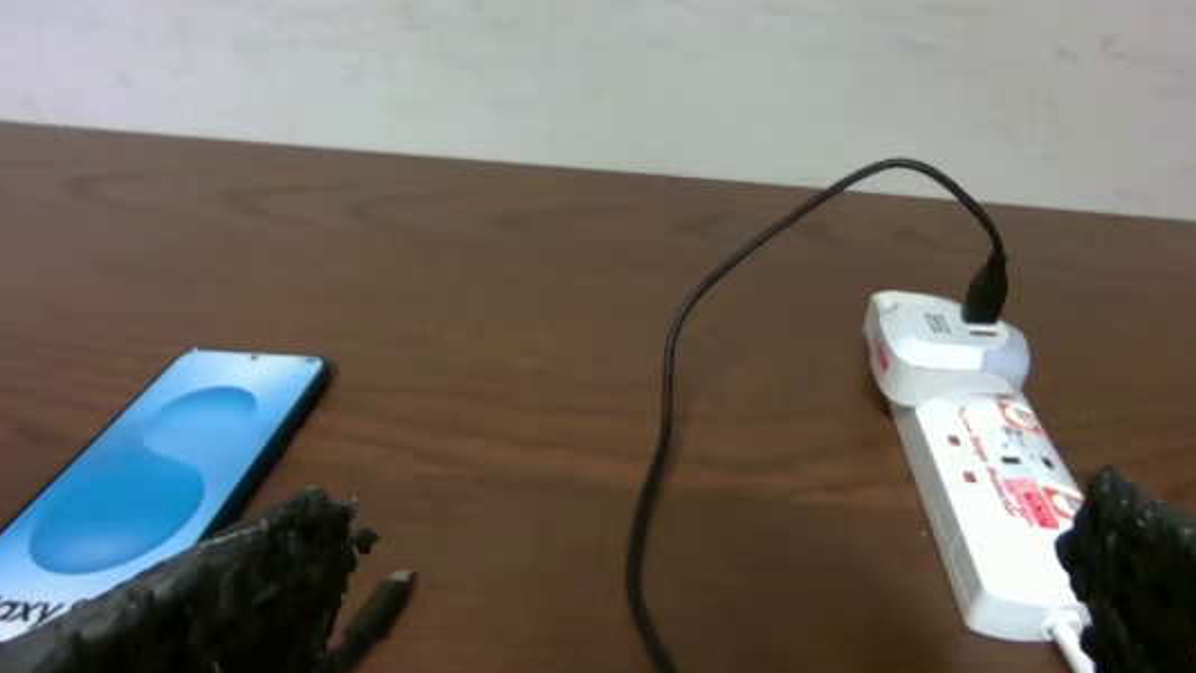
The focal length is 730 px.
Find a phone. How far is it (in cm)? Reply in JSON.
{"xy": [158, 483], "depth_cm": 28.6}
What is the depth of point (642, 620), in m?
0.261
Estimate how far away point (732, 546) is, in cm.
29.3
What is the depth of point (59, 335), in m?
0.374
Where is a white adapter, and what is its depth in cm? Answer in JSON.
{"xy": [948, 364], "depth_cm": 34.3}
